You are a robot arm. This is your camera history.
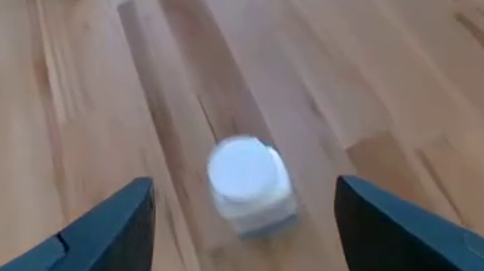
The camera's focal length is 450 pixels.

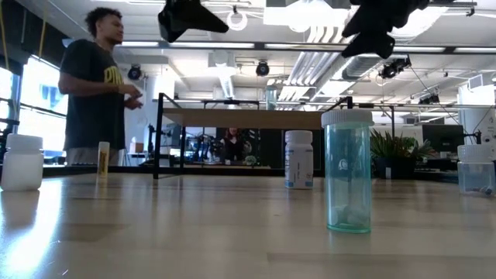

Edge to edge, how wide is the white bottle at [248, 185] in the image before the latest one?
Roughly 48 mm

